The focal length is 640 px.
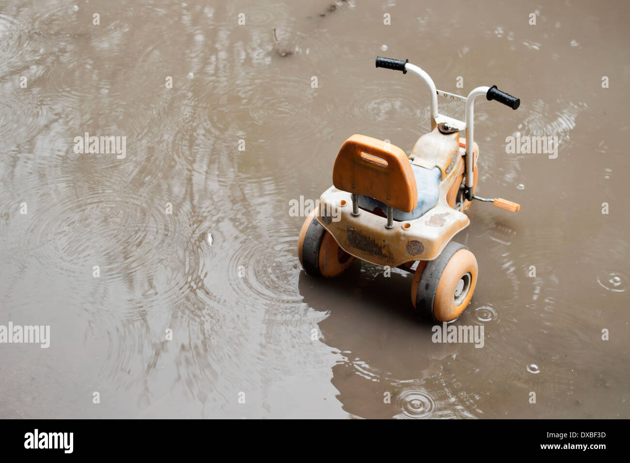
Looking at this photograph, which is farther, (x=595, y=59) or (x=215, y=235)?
(x=595, y=59)

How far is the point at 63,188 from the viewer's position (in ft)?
15.0

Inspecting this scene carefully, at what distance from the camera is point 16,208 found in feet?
14.5

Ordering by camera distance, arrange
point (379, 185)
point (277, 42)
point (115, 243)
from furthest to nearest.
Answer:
point (277, 42) > point (115, 243) > point (379, 185)

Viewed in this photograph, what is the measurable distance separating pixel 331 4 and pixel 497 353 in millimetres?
4230

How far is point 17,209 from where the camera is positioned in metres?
4.40

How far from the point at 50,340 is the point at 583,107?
4.33 meters

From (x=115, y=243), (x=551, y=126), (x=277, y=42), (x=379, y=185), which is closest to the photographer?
(x=379, y=185)

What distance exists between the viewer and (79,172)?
4.71 m

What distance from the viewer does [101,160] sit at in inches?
190

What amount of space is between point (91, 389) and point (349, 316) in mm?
1448

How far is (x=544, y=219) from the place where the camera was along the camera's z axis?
427 cm

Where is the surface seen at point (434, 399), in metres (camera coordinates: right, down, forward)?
(0.61, 0.86, 3.26)

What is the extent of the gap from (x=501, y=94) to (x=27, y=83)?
4.14 meters

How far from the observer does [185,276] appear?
3.92m

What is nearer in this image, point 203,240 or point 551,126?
point 203,240

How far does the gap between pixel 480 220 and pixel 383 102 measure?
1498 mm

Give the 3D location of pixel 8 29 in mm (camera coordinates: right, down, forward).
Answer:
(-2963, -1954, 6172)

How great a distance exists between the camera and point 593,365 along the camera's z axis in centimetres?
337

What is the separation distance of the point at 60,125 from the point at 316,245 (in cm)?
267

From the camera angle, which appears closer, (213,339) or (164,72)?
(213,339)

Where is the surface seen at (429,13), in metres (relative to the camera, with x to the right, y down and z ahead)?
(1.13, -2.15, 6.29)
